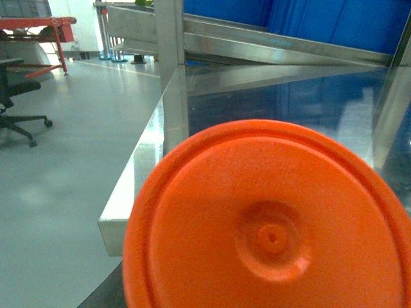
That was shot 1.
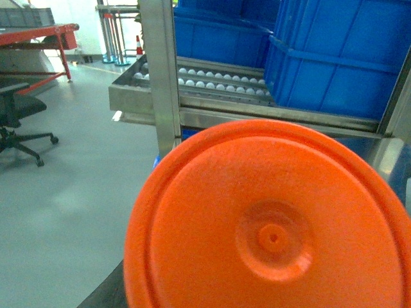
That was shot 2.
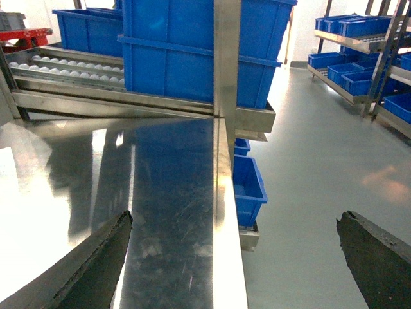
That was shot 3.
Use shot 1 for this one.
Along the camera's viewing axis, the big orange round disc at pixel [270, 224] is 2.8 inches out.
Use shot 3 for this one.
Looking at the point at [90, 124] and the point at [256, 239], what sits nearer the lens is the point at [90, 124].
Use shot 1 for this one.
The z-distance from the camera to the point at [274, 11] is 34.9 inches.
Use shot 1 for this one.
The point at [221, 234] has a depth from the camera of 2.7 inches.
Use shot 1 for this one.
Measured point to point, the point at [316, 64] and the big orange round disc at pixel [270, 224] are 28.8 inches apart.
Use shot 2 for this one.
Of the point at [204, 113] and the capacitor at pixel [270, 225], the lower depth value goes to the capacitor at pixel [270, 225].
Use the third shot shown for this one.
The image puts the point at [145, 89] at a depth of 32.1 inches.
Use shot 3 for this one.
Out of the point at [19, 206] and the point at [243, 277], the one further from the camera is the point at [19, 206].
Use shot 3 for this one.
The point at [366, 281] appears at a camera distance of 3.3 inches.
